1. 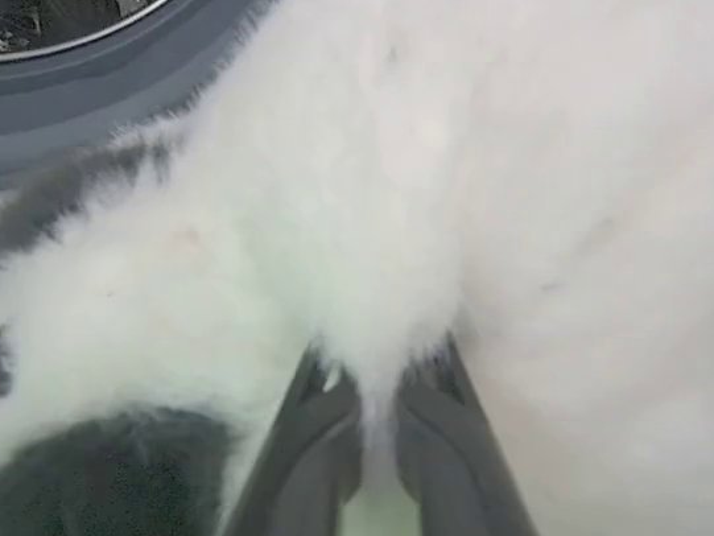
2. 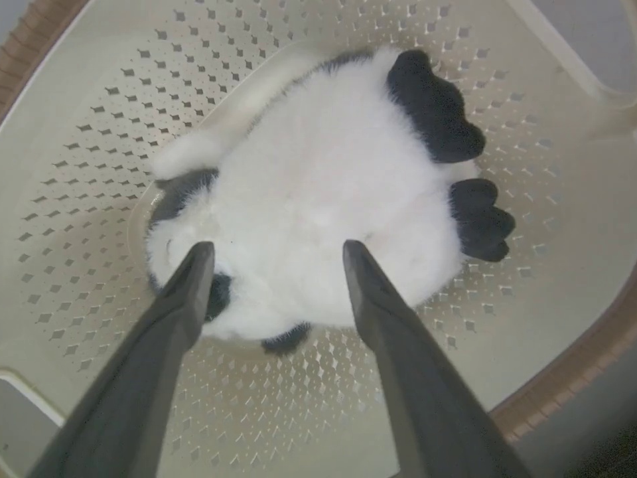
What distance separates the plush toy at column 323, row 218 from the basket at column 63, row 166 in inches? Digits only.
6.1
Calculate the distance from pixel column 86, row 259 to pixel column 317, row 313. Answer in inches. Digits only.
7.0
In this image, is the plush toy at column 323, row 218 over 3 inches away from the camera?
yes
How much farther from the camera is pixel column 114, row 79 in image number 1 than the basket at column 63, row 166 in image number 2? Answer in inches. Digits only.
4.6
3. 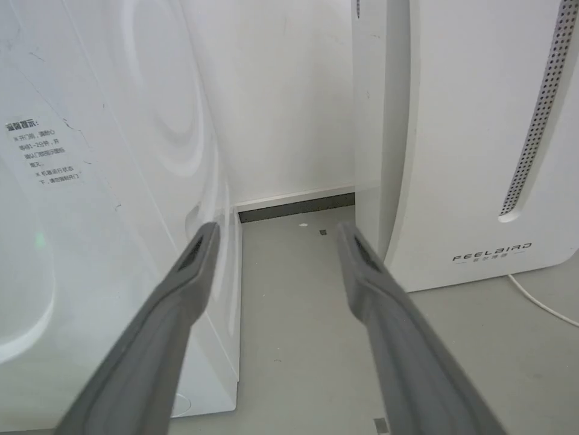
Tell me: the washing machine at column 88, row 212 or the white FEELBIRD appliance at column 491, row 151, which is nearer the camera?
washing machine
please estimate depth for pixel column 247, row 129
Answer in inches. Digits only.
28.8
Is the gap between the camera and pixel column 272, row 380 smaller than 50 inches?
yes
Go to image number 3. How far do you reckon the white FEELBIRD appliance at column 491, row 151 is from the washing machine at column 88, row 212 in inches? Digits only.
18.6
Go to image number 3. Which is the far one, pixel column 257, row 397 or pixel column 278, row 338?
pixel column 278, row 338
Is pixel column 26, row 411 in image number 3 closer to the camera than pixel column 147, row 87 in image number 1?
no
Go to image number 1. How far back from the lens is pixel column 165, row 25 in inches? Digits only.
11.9
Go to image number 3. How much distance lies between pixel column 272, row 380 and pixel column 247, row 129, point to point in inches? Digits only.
21.8
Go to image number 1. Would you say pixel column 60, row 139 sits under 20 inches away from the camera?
yes
